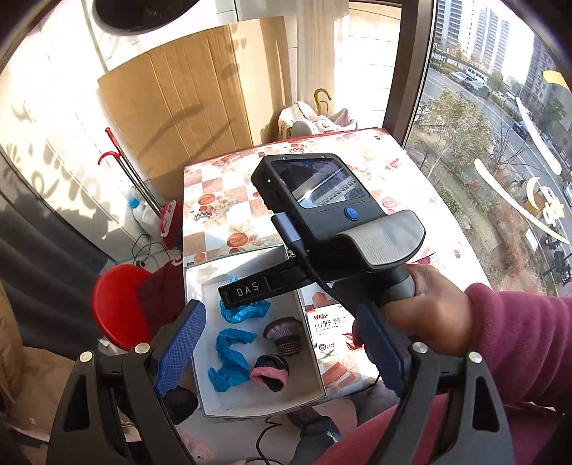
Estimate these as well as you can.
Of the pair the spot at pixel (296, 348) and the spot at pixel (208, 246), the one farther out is the spot at pixel (208, 246).
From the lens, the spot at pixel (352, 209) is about 14 centimeters away.
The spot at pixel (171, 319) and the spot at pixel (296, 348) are 51 centimeters apart.
